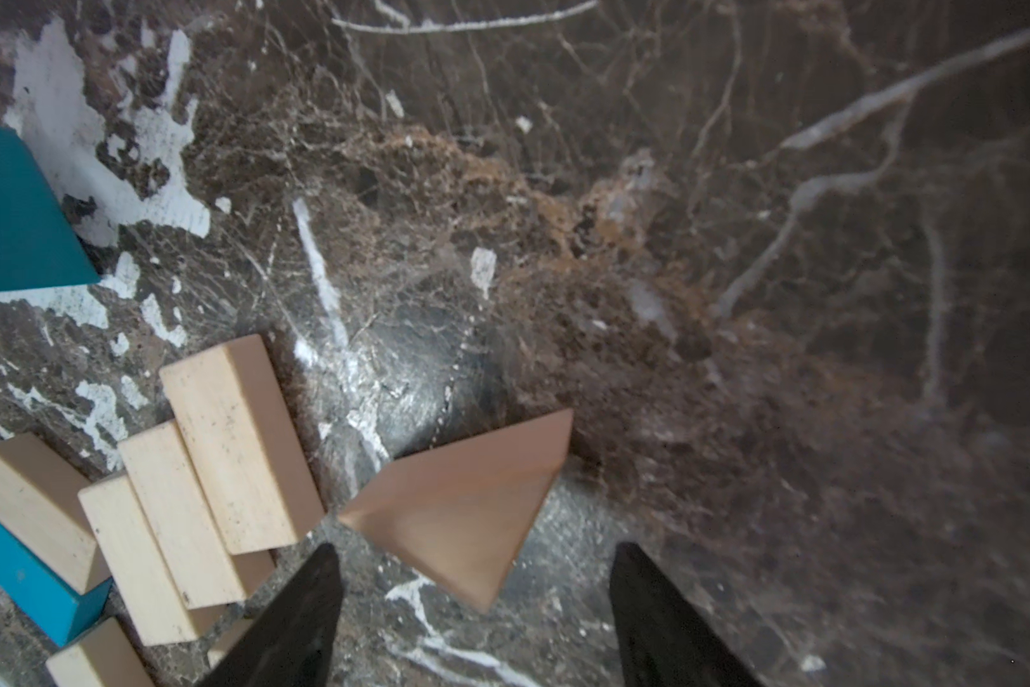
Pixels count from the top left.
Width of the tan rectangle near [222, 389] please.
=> I'd estimate 32 millimetres.
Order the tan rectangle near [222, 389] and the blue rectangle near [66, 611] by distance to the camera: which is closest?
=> The tan rectangle is nearer the lens.
